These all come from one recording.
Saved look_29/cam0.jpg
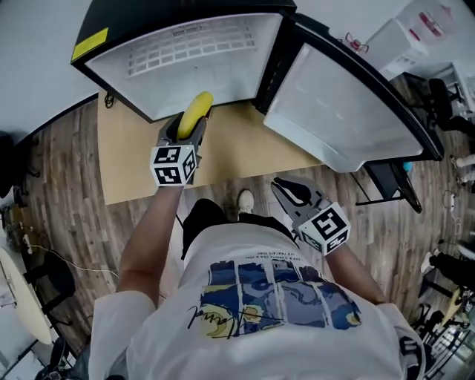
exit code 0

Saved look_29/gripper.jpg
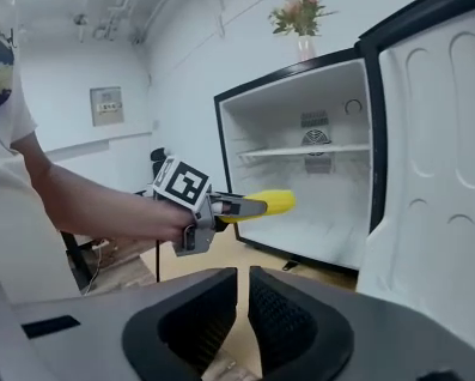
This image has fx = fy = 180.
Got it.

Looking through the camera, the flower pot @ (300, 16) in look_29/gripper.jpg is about 36 cm away.
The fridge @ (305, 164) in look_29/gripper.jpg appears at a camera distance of 56 cm.
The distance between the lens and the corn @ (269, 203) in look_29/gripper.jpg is 35 cm.
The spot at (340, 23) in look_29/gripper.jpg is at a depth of 66 cm.
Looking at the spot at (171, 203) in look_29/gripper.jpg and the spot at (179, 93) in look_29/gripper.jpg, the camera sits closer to the spot at (171, 203) in look_29/gripper.jpg.
